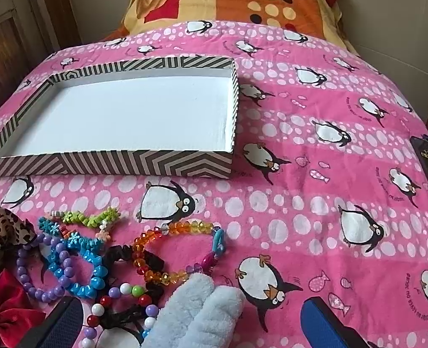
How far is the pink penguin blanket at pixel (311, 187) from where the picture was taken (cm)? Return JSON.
{"result_cm": 25.3}
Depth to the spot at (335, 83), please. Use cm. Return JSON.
{"result_cm": 38.9}
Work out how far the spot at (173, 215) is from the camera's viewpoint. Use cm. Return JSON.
{"result_cm": 22.8}
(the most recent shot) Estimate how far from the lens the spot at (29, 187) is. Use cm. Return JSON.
{"result_cm": 25.5}
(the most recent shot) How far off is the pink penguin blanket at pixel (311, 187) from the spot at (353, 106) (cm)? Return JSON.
{"result_cm": 20.0}
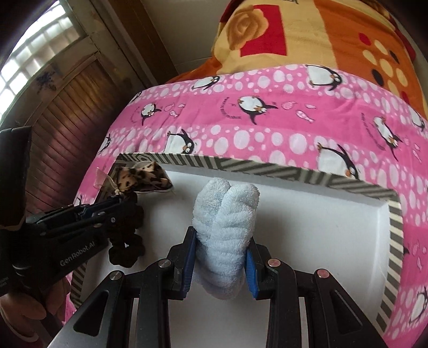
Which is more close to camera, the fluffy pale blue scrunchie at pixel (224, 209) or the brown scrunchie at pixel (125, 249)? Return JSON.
{"result": "fluffy pale blue scrunchie"}
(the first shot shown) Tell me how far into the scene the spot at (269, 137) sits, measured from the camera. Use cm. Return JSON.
{"result_cm": 30.4}
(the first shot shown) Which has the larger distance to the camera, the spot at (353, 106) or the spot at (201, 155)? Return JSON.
{"result": "spot at (353, 106)"}
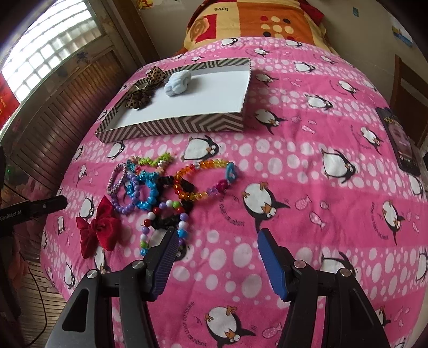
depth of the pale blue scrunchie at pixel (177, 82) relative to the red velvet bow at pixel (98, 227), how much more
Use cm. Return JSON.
{"result_cm": 9.5}
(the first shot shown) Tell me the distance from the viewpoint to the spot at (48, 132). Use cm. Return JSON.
{"result_cm": 32.5}
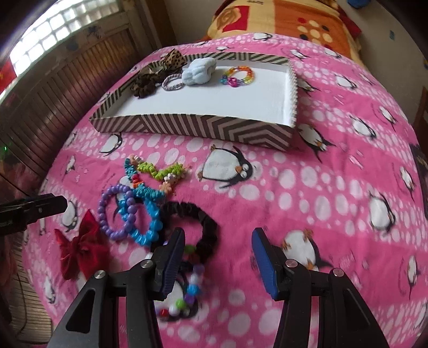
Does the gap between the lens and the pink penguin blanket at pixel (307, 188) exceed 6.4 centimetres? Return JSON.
{"result": true}
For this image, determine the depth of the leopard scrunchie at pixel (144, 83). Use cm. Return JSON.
{"result_cm": 25.8}
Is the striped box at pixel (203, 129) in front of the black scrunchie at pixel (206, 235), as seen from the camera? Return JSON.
{"result": false}
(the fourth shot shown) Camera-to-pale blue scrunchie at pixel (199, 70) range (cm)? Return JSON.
{"result_cm": 22.0}
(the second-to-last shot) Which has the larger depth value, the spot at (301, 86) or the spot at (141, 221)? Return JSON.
{"result": "spot at (301, 86)"}
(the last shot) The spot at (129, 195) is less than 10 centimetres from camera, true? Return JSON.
{"result": false}
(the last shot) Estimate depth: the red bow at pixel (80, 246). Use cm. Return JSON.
{"result_cm": 13.0}
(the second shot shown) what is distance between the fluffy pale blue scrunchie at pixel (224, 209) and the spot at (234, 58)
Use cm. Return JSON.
{"result_cm": 29.5}
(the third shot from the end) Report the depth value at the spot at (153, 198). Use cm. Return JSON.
{"result_cm": 18.6}
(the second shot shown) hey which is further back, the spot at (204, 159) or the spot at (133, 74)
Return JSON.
{"result": "spot at (133, 74)"}
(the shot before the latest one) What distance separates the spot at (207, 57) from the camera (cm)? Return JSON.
{"result_cm": 36.8}
